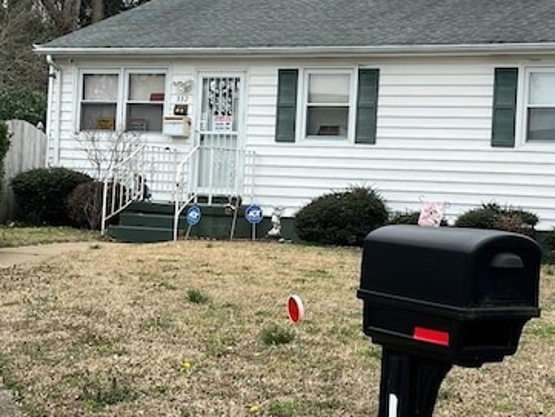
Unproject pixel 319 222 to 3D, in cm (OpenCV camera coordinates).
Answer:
(64, 21, 1359)

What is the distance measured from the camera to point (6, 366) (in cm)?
555

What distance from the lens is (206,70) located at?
15.5 meters

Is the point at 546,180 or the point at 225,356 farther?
the point at 546,180

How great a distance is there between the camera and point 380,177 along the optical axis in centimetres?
1415

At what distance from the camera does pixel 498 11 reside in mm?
14538

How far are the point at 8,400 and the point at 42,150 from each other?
12.4 metres

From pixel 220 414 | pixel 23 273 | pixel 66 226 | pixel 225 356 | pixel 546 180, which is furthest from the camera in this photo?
pixel 66 226

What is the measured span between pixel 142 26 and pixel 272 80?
129 inches

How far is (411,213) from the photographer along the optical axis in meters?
13.6

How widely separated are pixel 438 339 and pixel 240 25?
14412 mm

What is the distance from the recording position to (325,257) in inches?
457

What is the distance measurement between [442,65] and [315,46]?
207cm

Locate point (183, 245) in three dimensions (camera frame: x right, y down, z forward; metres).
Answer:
(-1.30, 0.51, 12.52)

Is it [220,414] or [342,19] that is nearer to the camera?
[220,414]

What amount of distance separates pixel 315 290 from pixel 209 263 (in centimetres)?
213

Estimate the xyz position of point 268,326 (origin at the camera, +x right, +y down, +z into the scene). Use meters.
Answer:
(-0.06, 0.88, 6.66)

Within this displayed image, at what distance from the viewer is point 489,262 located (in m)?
2.01

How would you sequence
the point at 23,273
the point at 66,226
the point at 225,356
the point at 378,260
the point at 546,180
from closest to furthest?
the point at 378,260 < the point at 225,356 < the point at 23,273 < the point at 546,180 < the point at 66,226

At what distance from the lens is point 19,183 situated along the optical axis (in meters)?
15.4

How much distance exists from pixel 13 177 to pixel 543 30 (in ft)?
30.7

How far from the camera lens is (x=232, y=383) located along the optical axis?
507cm

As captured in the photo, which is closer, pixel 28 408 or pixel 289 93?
pixel 28 408
